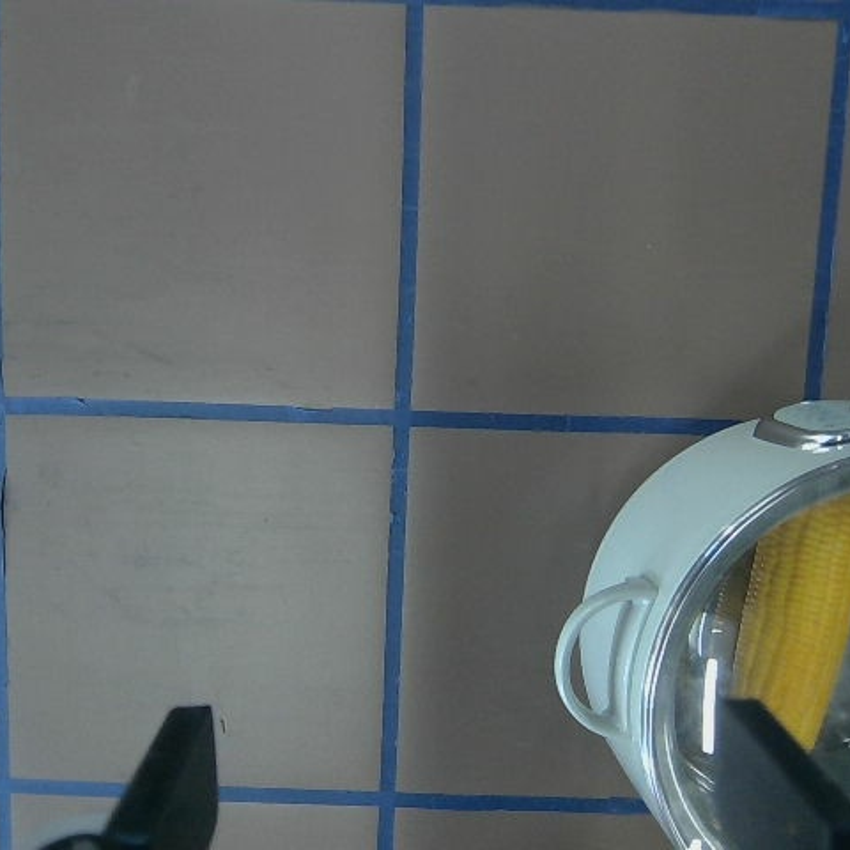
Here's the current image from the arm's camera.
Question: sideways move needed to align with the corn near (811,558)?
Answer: Roughly 18.9 cm to the right.

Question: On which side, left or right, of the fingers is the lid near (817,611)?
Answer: Going by the photo, right.

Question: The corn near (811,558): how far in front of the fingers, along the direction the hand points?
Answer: The corn near (811,558): 23.2 cm.

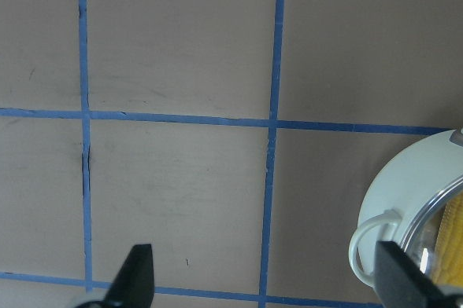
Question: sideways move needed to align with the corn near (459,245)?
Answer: Roughly 21.4 cm to the right.

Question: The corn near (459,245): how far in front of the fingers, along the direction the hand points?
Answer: The corn near (459,245): 19.3 cm.

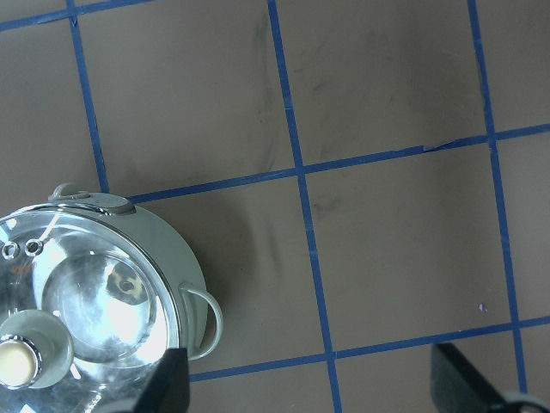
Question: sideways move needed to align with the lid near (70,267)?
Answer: Roughly 21.7 cm to the left.

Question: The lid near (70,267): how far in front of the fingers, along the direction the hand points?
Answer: The lid near (70,267): 23.2 cm.

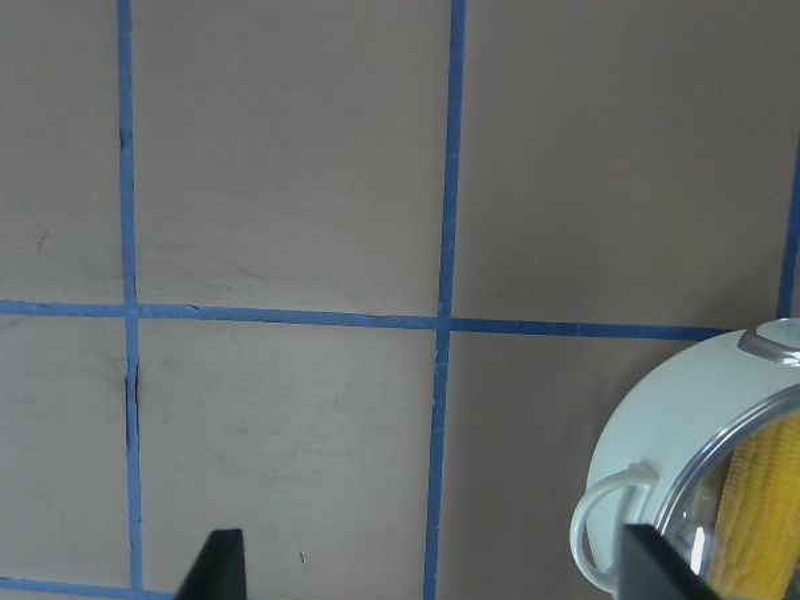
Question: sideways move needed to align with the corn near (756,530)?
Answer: Roughly 21.4 cm to the right.

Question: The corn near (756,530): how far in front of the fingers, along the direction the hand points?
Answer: The corn near (756,530): 19.7 cm.

